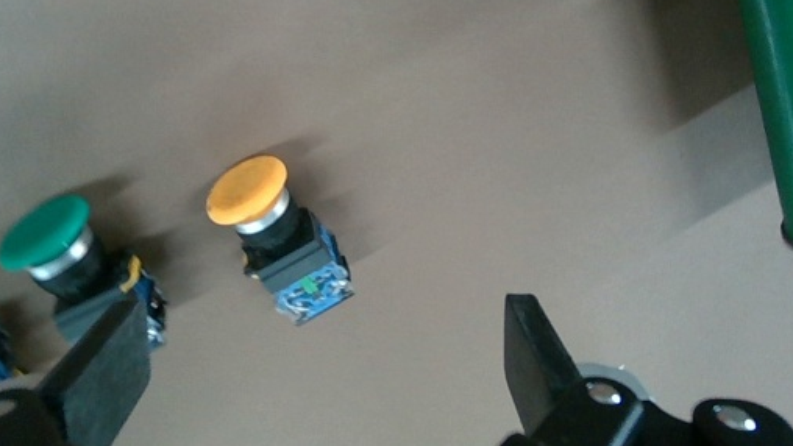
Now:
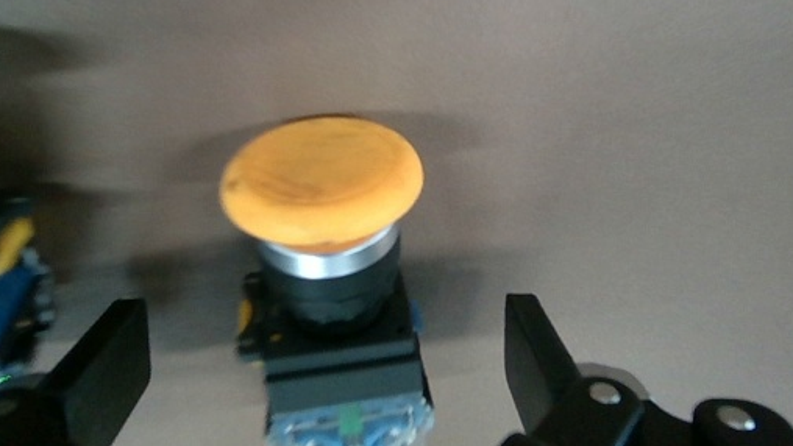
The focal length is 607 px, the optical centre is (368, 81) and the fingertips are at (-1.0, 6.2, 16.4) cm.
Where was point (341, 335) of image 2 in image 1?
[284, 250]
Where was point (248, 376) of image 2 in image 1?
[254, 282]
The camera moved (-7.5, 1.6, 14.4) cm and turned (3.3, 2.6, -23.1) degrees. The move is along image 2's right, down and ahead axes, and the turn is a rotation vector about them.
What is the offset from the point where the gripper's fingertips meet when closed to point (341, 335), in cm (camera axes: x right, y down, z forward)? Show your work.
Match in image 1: (284, 250)
Lens distortion: small
With the camera's turn undone = (284, 250) rotated by (-3.3, -2.6, 23.1) degrees = (186, 236)
Parallax in x = 186 − 341 = -155 px
Pixels from centre = 186 − 368 = -182 px
Depth = (focal length × move right − pixels from centre × move ahead) / parallax = (607 × (-7.5) − (-182) × 14.4) / (-155) = (-4552.5 − (-2620.8)) / (-155) = -1931.7 / (-155) = 12.5 cm
Right of the camera = (x − centre x) × depth / focal length = (341 − 368) × 12.5 / 607 = -0.6 cm
Down from the camera = (y − centre y) × depth / focal length = (335 − 81) × 12.5 / 607 = 5.2 cm
Offset = (right, down, depth) − fingertips = (-0.6, 5.2, 12.5) − (-1.0, 6.2, 16.4) = (0.4, -1.0, -3.9) cm
Is that point where the fingertips would close? maybe
